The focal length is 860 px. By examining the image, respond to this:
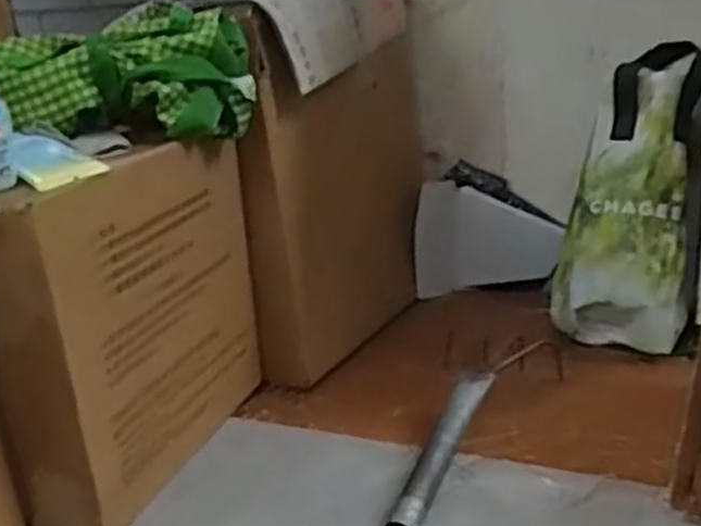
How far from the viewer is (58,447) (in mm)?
624

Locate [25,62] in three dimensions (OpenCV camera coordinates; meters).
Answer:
(-0.274, -0.169, 0.729)

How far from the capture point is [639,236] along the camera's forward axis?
0.867 m

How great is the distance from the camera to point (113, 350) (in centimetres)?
64.9

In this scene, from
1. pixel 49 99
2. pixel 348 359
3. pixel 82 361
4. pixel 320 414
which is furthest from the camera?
pixel 348 359

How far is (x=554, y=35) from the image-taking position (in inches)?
39.45

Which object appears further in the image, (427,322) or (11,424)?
(427,322)

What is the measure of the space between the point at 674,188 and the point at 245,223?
43.3cm

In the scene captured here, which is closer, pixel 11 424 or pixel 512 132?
pixel 11 424

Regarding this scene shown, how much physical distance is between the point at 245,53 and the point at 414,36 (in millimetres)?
399

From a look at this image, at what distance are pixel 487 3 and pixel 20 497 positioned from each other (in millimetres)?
737

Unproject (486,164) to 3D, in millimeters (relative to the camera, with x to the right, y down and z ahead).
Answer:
(171, -124, 1088)

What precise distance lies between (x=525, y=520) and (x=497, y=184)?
1.724 feet

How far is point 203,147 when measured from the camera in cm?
76.2

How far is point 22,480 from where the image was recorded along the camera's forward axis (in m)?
0.636

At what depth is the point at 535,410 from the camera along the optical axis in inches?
32.39

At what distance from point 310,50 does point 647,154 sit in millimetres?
359

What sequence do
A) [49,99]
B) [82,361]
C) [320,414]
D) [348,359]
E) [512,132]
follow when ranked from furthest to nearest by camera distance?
[512,132] → [348,359] → [320,414] → [49,99] → [82,361]

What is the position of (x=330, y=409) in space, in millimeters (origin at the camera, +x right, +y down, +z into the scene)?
(-19, 146, 858)

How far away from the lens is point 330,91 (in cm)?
86.8

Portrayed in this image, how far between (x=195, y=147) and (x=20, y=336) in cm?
23.6

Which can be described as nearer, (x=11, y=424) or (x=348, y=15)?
(x=11, y=424)

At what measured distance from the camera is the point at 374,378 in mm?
903
